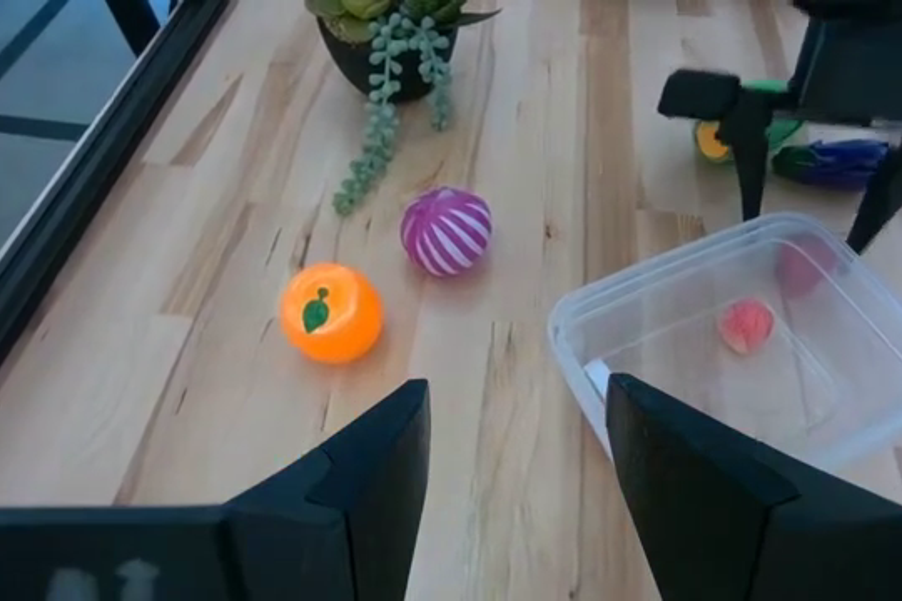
The axial distance from the jaws to the toy orange located at (329, 299) is 16.3 cm.
In the plane at right angles to the fingers, the tool must move to align with the striped ball located at (448, 214) by 2.1 cm left and 0.0 cm up.
Measured left/right from the fingertips, the small pink-red bumpy toy fruit located at (745, 324) sits 14.6 cm right.
To center on the toy orange located at (329, 299), the arm must translate left.
Along the camera's viewing axis, the striped ball located at (448, 214) is 30.4 cm out.
From where the picture was taken, the small pink-red bumpy toy fruit located at (745, 324) is about 30.2 cm away.
